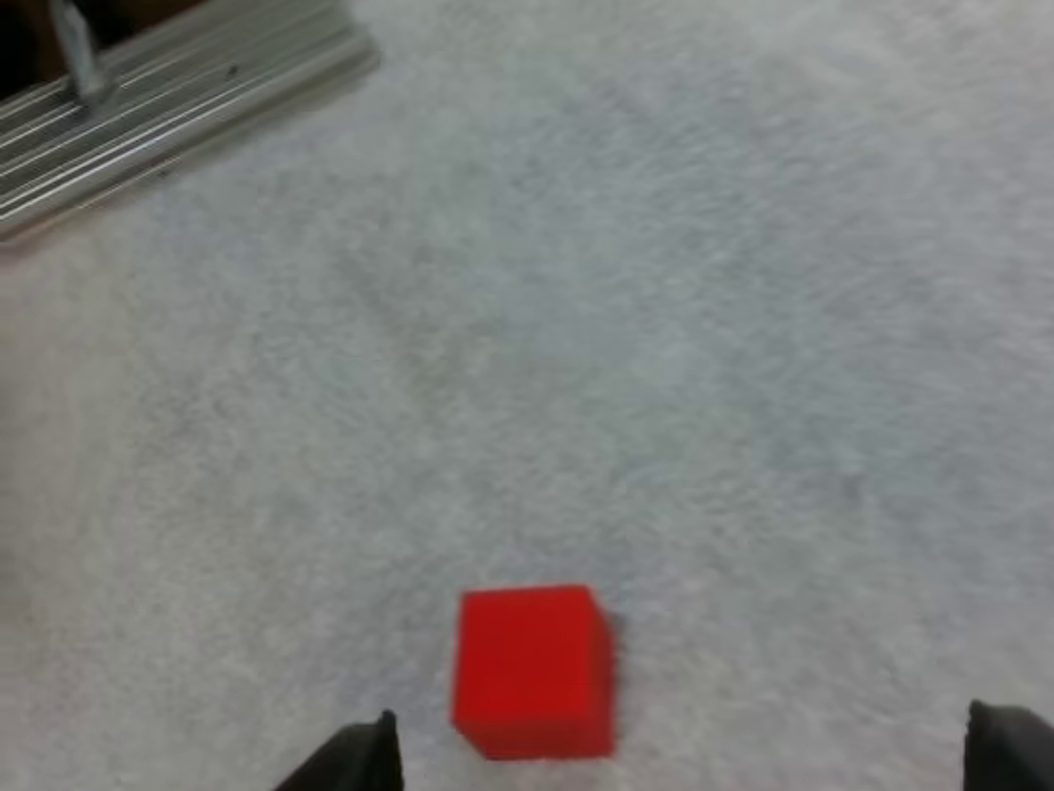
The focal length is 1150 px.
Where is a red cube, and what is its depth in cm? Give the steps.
Pixel: (534, 668)
Endpoints: (533, 587), (533, 757)
Size in pixels = 757 − 587 = 170 px
Actual size ≈ 5.1 cm
Depth = focal length × actual size ÷ size in pixels = 1150 × 5.1 ÷ 170 = 34.5 cm
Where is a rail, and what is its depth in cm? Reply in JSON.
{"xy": [171, 76], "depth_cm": 52.3}
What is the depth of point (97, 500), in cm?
42.6
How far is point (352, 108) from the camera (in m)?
0.52
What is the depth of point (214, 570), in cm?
40.2
